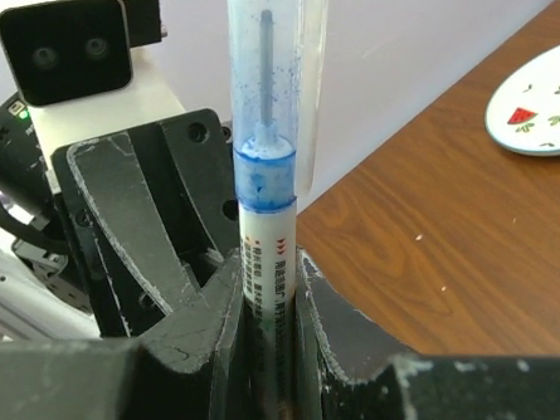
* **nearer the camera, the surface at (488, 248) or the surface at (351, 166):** the surface at (488, 248)
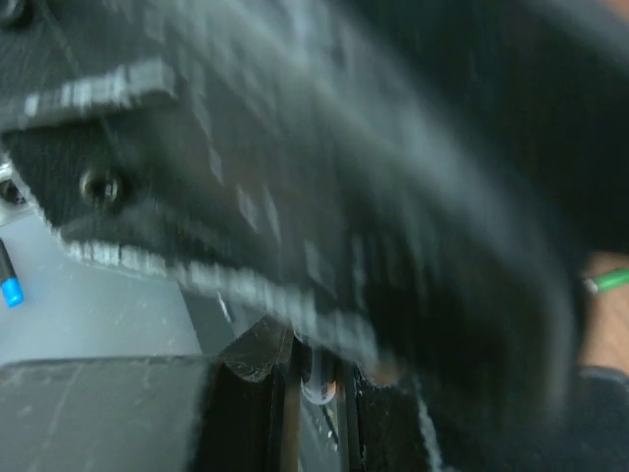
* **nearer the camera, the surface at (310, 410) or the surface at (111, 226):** the surface at (111, 226)
